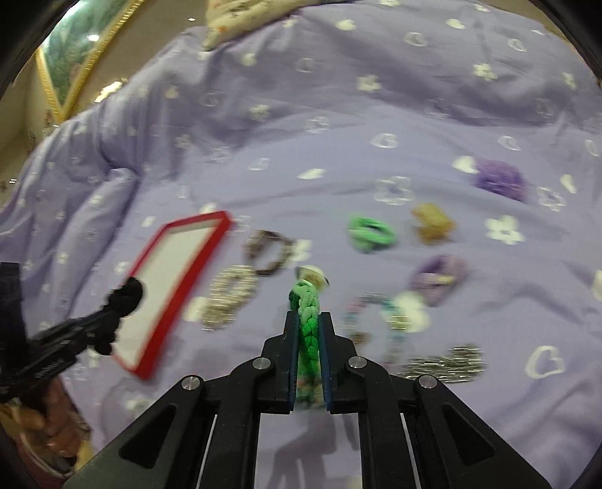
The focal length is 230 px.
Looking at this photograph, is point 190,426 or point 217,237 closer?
point 190,426

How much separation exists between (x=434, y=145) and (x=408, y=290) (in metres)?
0.27

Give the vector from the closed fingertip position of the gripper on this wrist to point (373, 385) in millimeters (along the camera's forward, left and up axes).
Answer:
(-64, -21, -5)

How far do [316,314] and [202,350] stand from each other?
16.7 cm

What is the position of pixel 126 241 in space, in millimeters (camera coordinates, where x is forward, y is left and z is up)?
(534, 531, 51)

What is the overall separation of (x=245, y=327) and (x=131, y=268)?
1.330 ft

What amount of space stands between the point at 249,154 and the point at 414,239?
1.335 ft

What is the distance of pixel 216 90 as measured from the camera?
1.388ft

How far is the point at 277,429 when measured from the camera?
0.453 feet

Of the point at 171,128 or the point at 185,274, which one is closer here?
the point at 185,274

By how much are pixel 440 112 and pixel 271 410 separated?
0.48m

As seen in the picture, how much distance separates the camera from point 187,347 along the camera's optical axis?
228 mm

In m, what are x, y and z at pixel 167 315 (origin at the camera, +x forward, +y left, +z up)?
(0.255, 0.179, -0.074)

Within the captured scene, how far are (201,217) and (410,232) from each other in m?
0.35

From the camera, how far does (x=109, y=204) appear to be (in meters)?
0.59

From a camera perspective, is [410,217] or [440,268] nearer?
[440,268]

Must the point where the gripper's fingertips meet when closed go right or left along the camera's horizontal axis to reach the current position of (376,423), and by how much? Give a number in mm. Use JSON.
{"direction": "right", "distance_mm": 18}

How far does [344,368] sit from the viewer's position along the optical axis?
79 millimetres

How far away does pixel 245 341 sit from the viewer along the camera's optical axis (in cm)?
21.2

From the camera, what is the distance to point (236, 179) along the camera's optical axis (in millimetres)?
448

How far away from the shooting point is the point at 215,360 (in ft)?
0.68

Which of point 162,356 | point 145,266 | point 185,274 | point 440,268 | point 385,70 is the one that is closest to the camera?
point 440,268

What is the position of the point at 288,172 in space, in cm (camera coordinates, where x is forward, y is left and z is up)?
(38.4, 3.1, 15.0)

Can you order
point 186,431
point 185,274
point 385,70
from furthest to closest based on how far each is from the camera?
point 385,70 → point 185,274 → point 186,431

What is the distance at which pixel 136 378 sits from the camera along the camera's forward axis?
0.687ft

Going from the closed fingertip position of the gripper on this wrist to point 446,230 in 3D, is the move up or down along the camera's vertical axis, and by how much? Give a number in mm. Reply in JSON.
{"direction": "up", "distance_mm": 63}

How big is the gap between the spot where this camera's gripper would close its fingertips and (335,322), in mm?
74
